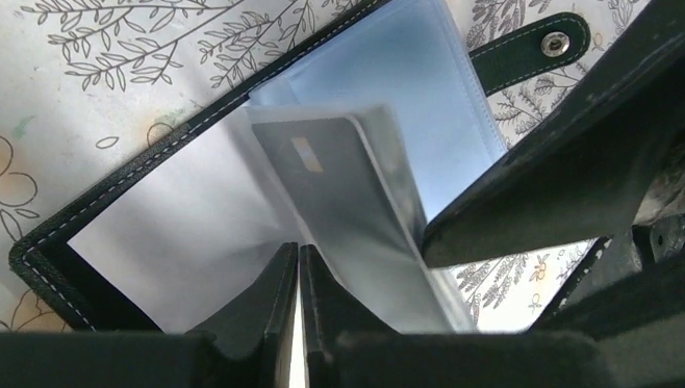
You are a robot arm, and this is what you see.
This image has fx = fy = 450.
| measured depth of the grey credit card at pixel (x=324, y=165) | 11.9 cm |
| more distant: the short black strap at pixel (x=528, y=45) or the spot at (x=668, y=75) | the short black strap at pixel (x=528, y=45) |
| the spot at (x=347, y=161) → the spot at (x=41, y=284) length | 8.4 cm |
| nearer of the spot at (x=281, y=286) and the spot at (x=665, y=250) | the spot at (x=281, y=286) |
| deeper of the spot at (x=571, y=295) and the spot at (x=347, y=161) | the spot at (x=571, y=295) |
| 3D distance between the short black strap at pixel (x=528, y=45) and the spot at (x=571, y=295) | 13.9 cm |
| estimated depth of the spot at (x=41, y=284) | 10.8 cm |
| spatial distance the spot at (x=281, y=286) to the grey credit card at pixel (x=324, y=165) | 3.4 cm |
